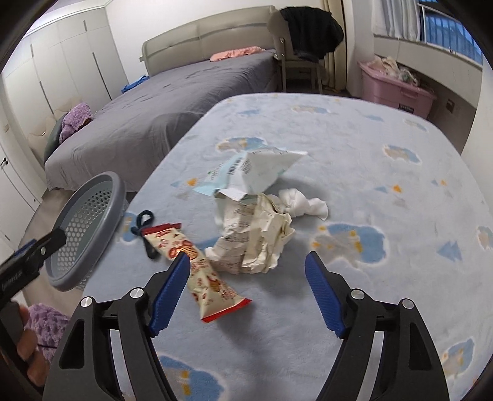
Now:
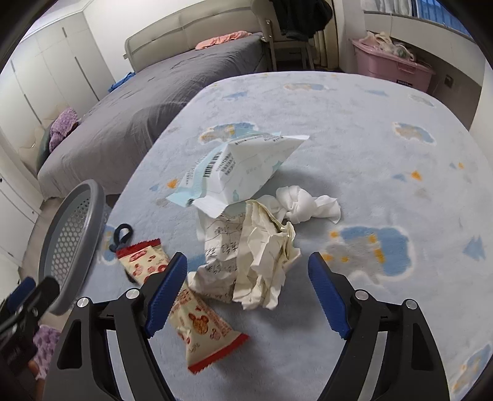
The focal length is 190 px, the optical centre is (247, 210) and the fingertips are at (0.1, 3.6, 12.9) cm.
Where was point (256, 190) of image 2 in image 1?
[264, 189]
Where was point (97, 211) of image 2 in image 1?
[118, 199]
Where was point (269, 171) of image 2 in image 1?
[274, 176]
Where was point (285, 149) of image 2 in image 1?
[288, 161]
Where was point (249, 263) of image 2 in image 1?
[256, 235]
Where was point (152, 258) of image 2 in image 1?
[176, 235]
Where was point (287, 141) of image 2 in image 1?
[290, 155]
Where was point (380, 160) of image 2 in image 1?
[366, 175]
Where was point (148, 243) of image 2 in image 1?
[171, 225]
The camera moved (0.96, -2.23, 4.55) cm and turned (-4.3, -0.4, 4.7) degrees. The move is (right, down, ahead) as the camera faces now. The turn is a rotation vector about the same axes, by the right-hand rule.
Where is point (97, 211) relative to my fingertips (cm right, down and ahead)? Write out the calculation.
Match in image 1: (118, 199)
Lens distortion: too large to triangulate
Estimated depth ~ 21.0 cm
Right of the camera ~ -21.7 cm
Down from the camera ~ 0.1 cm
From the fingertips = (right, down, depth) - fingertips = (-21.7, 0.1, 21.0) - (0.1, 3.6, 12.9) = (-21.8, -3.5, 8.1) cm
Between the fingers? no
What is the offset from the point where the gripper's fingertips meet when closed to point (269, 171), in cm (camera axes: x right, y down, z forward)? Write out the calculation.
Match in image 1: (274, 176)
Lens distortion: too large to triangulate
Estimated depth ~ 14.7 cm
Right of the camera = (x - centre x) * depth / focal length = (269 - 247) * 14.7 / 190 = 1.7 cm
Down from the camera = (y - centre y) * depth / focal length = (171 - 210) * 14.7 / 190 = -3.0 cm
From the fingertips = (right, down, depth) - fingertips = (1.7, -3.0, 14.7) - (0.1, 3.6, 12.9) = (1.6, -6.6, 1.8) cm
Between the fingers? no
